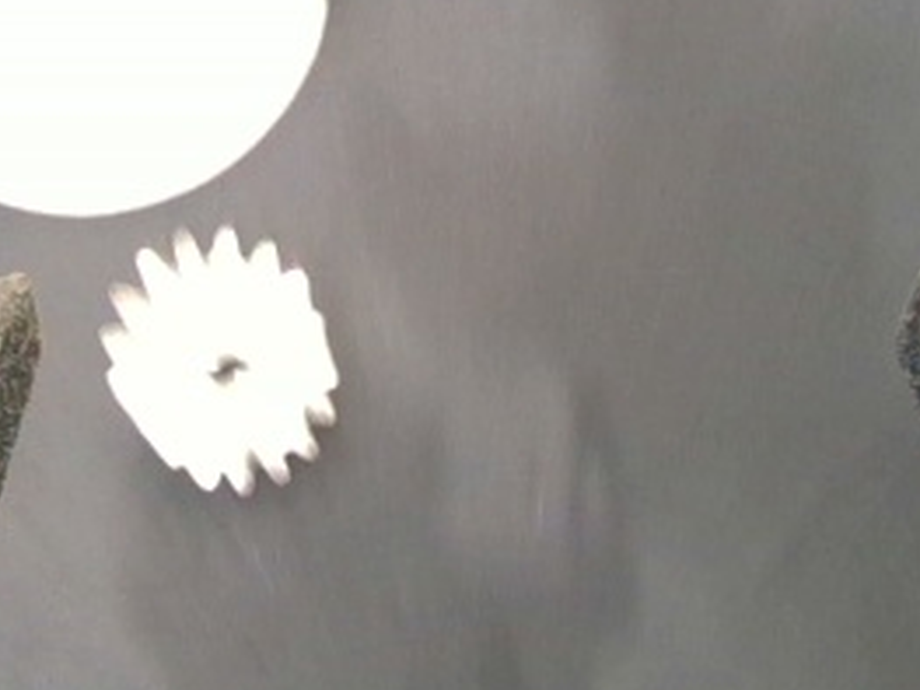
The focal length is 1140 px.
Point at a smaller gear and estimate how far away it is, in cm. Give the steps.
Position in the image: (222, 362)
Edges: (174, 242), (262, 471)
Apparent size = sqrt((262 - 174)**2 + (471 - 242)**2) = 245 px
Actual size ~ 6.7 cm
Depth = focal length * actual size / apparent size = 1140 * 6.7 / 245 = 31.2 cm
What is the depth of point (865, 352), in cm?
31.0
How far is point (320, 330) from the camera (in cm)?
30.9
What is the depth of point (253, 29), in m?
0.31
